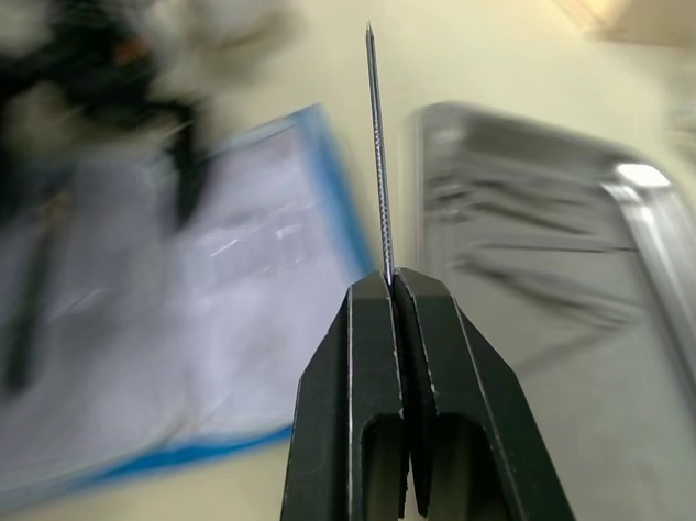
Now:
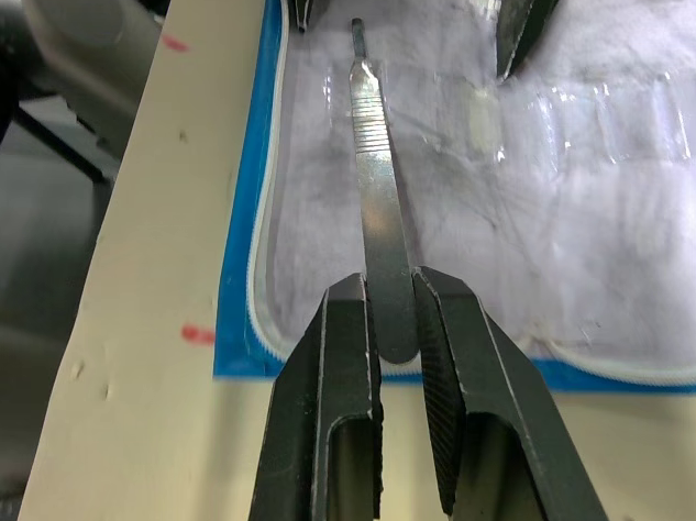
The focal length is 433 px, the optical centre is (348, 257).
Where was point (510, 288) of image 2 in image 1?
[162, 392]
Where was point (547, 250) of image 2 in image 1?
[190, 358]
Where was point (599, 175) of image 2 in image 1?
[227, 296]
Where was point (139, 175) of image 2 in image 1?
out of view
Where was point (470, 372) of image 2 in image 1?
on the gripper
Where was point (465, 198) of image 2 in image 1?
[129, 333]
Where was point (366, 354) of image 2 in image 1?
on the gripper
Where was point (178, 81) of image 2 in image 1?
out of view
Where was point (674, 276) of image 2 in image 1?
[276, 357]
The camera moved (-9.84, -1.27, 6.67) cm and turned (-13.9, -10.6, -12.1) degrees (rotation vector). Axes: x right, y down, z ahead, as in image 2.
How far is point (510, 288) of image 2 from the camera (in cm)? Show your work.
Same point in image 1: (162, 392)
Lens distortion: small
Corrected for the turn = (162, 392) rotated by (13.9, 10.6, 12.1) degrees = (244, 249)
Parallax in x = 244 − 510 = -266 px
Pixels from centre = 244 − 348 = -104 px
Depth = (focal length × move right − pixels from centre × move ahead) / parallax = (433 × (-9.84) − (-104) × 6.67) / (-266) = (-4260.72 − (-693.68)) / (-266) = -3567.04 / (-266) = 13.4 cm
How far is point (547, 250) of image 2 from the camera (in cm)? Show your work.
Same point in image 1: (190, 358)
Lens distortion: small
Corrected for the turn = (190, 358) rotated by (13.9, 10.6, 12.1) degrees = (272, 225)
Parallax in x = 272 − 547 = -275 px
Pixels from centre = 272 − 348 = -76 px
Depth = (focal length × move right − pixels from centre × move ahead) / parallax = (433 × (-9.84) − (-76) × 6.67) / (-275) = (-4260.72 − (-506.92)) / (-275) = -3753.8 / (-275) = 13.7 cm
